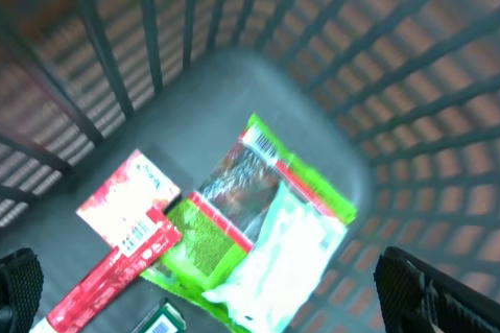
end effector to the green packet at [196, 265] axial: 0.152m
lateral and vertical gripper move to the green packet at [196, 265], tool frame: left by 0.012m, down by 0.154m
